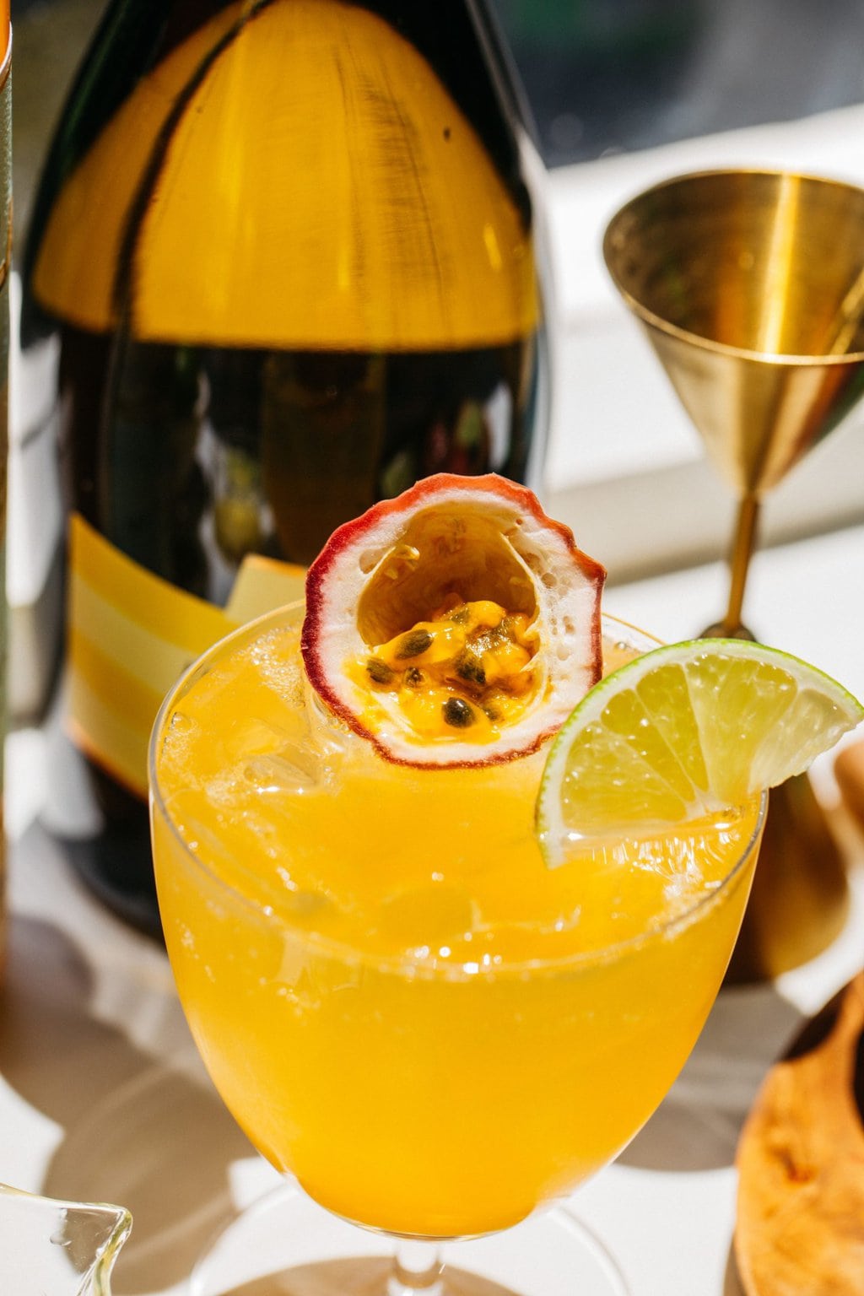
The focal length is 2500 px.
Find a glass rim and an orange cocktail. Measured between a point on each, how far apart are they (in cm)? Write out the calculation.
Glass rim: pixel (412, 962), depth ≈ 34.9 cm
Orange cocktail: pixel (418, 953), depth ≈ 35.6 cm
Difference in the image plane ≈ 0.1 cm
Depth difference = 35.6 − 34.9 = 0.7 cm
Total distance = √(difference in the image plane² + depth difference²) = √(0.1² + 0.7²) = 0.7 cm
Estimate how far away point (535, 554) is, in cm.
37.5
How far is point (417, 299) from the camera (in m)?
0.479
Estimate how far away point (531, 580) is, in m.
0.376
